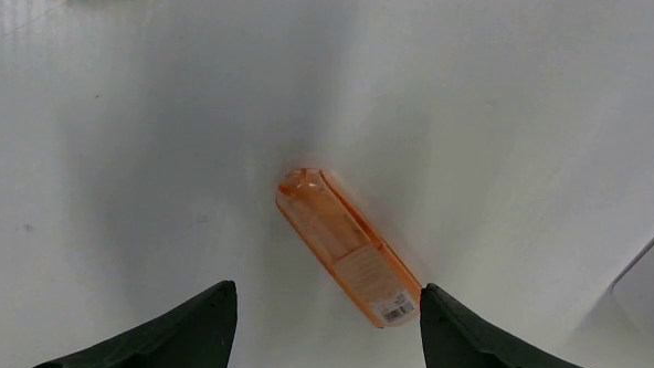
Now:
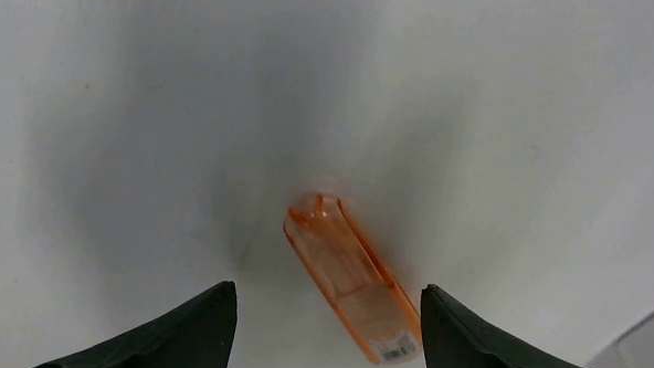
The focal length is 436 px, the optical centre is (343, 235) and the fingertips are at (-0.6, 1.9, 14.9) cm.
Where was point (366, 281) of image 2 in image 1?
[356, 244]
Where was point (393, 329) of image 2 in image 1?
[389, 289]
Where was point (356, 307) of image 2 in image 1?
[351, 270]
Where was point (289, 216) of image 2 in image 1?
[279, 190]
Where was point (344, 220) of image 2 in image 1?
[328, 189]
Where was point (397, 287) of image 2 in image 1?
[385, 248]
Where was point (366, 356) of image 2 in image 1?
[368, 319]
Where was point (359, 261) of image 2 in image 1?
[347, 225]
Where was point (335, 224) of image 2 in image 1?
[321, 194]
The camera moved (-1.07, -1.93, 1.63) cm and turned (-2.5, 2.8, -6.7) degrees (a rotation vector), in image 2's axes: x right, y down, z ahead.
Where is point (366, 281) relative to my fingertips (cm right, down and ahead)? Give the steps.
In image 1: (356, 244)
Lens distortion: small
Without the rotation = (356, 244) rotated by (2.5, -2.8, 6.7) degrees = (335, 225)
Parallax in y = 225 - 281 = -56 px
Pixels from centre = 225 - 235 = -10 px
Depth = (focal length × move down - pixels from centre × move ahead) / parallax = (436 × (-1.93) - (-10) × 1.63) / (-56) = (-841.48 - (-16.3)) / (-56) = -825.18 / (-56) = 14.7 cm
Right of the camera = (x - centre x) × depth / focal length = (366 - 343) × 14.7 / 436 = 0.8 cm
Down from the camera = (y - centre y) × depth / focal length = (281 - 235) × 14.7 / 436 = 1.6 cm
Offset = (right, down, depth) - fingertips = (0.8, 1.6, 14.7) - (-0.6, 1.9, 14.9) = (1.4, -0.3, -0.2) cm
Between the fingers? yes
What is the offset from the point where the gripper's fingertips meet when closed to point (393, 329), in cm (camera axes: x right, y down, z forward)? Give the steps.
In image 1: (389, 289)
Lens distortion: small
Without the rotation = (389, 289) rotated by (2.5, -2.8, 6.7) degrees = (362, 273)
Parallax in y = 273 - 329 = -56 px
Pixels from centre = 273 - 235 = 38 px
Depth = (focal length × move down - pixels from centre × move ahead) / parallax = (436 × (-1.93) - 38 × 1.63) / (-56) = (-841.48 - 61.94) / (-56) = -903.42 / (-56) = 16.1 cm
Right of the camera = (x - centre x) × depth / focal length = (393 - 343) × 16.1 / 436 = 1.8 cm
Down from the camera = (y - centre y) × depth / focal length = (329 - 235) × 16.1 / 436 = 3.5 cm
Offset = (right, down, depth) - fingertips = (1.8, 3.5, 16.1) - (-0.6, 1.9, 14.9) = (2.4, 1.6, 1.2) cm
Between the fingers? no
